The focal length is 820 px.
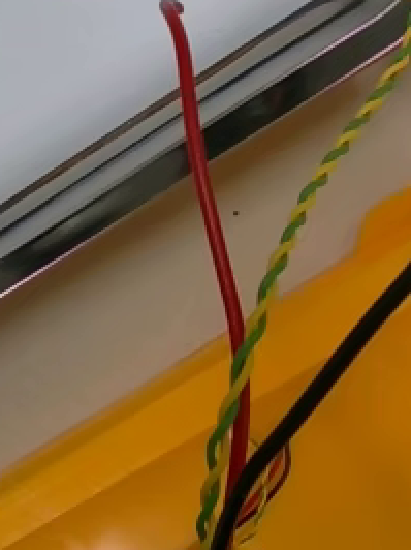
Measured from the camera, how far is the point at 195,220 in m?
0.290

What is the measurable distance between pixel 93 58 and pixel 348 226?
105 millimetres

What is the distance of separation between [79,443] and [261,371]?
0.062 meters

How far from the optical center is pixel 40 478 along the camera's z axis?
250mm

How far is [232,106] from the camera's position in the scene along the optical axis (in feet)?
0.805

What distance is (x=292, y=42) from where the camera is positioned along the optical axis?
0.833 ft

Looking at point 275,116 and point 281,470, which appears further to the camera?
point 281,470

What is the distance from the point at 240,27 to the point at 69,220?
3.28 inches

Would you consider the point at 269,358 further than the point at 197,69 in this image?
No

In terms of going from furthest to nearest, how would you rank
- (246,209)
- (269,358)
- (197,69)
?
(246,209) > (197,69) > (269,358)

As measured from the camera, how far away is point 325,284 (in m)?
0.239

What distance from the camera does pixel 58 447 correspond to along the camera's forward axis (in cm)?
27.0

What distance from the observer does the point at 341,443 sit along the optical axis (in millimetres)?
314

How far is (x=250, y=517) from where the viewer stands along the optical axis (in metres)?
0.325

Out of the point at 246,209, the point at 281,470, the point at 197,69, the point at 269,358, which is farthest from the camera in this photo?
the point at 281,470

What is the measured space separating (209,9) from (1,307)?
0.437ft

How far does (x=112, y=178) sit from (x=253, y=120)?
4.9cm

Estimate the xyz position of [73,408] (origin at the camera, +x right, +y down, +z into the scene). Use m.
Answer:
(-0.051, 0.051, 0.320)

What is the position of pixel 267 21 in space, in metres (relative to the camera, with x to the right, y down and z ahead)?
(0.020, -0.082, 0.260)

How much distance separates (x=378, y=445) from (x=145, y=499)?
9.4 centimetres

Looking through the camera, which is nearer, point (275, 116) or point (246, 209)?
point (275, 116)

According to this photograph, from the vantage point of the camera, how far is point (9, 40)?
0.267 m

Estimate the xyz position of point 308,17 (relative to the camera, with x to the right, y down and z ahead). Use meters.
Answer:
(0.033, -0.082, 0.255)
